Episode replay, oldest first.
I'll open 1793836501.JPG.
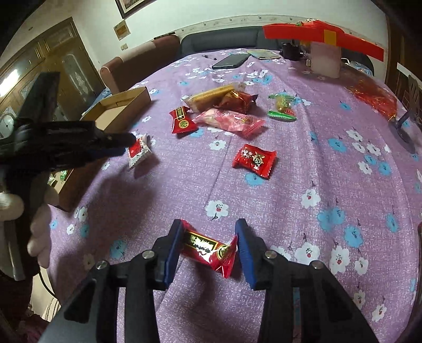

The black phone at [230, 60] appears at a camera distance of 38 cm.
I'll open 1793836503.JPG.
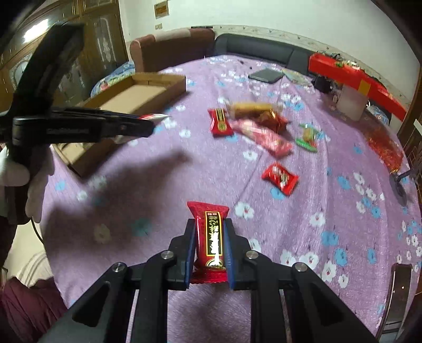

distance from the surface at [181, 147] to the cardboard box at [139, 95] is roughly 24 cm
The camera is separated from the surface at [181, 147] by 22 cm.
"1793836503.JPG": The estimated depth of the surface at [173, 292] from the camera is 12 cm.
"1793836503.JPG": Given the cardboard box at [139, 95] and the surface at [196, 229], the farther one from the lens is the cardboard box at [139, 95].
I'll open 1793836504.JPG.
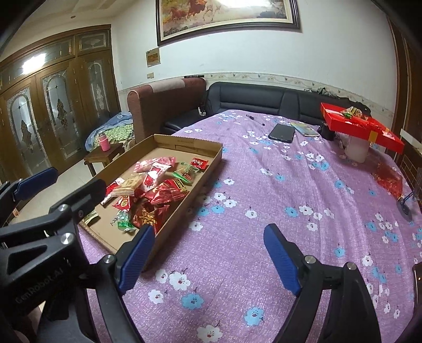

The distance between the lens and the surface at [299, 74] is 118 cm.
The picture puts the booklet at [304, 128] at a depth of 53 cm.
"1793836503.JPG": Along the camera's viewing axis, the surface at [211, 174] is 19 cm out.
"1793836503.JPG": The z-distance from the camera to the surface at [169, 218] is 16 cm.
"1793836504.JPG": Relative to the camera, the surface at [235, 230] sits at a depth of 22 cm.
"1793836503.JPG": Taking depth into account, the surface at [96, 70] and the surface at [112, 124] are 333 cm apart.
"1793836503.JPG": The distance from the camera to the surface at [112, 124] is 11 cm.
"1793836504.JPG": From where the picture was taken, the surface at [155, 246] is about 18 cm away.
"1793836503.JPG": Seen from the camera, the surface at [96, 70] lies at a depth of 190 cm.
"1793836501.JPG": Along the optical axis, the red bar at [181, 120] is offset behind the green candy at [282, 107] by 3 cm.
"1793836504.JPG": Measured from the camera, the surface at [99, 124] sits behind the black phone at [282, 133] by 200 cm.
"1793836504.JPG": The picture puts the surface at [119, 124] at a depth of 199 cm.
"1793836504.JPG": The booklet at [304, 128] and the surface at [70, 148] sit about 327 cm from each other.
